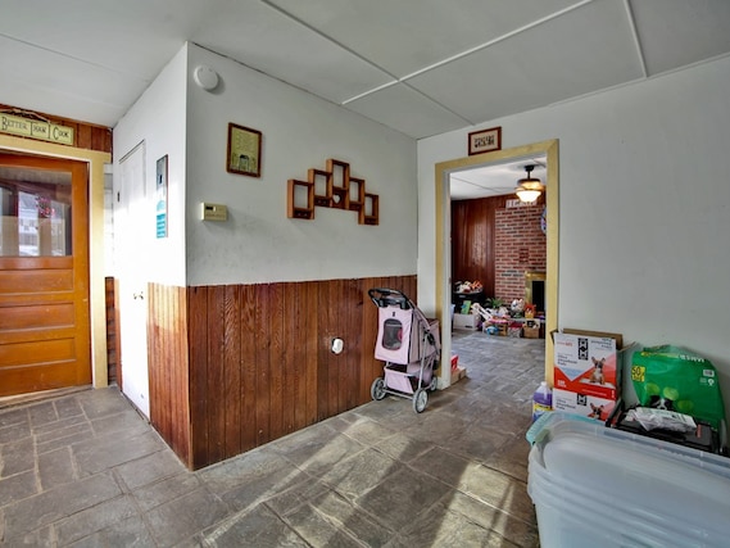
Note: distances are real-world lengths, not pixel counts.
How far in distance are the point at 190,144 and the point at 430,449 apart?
8.23ft

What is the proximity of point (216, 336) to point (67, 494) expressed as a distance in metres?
1.12

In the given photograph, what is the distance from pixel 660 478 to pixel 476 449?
1425mm

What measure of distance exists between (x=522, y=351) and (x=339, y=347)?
10.8 feet

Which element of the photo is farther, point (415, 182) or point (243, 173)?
point (415, 182)

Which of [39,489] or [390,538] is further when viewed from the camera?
[39,489]

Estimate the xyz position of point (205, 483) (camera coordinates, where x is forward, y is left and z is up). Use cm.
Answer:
(208, 93, -122)

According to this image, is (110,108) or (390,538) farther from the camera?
(110,108)

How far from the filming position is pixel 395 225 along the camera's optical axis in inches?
143

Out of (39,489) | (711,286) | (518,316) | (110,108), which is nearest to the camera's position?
(39,489)

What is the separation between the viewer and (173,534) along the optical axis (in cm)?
169

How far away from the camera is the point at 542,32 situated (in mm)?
2056

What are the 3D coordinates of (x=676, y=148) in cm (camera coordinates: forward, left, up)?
(250, -213, 86)

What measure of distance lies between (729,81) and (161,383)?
4.29 m

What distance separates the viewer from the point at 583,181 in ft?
9.41

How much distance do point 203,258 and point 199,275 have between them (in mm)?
106

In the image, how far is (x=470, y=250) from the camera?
25.9ft

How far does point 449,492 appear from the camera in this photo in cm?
203

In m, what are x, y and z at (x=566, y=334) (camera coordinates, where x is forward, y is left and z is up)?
(2.81, -1.55, -0.46)

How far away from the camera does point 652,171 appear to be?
102 inches

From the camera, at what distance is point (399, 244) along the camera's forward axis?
3688mm

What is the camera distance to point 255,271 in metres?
2.49

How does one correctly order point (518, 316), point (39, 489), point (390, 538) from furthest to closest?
point (518, 316) → point (39, 489) → point (390, 538)
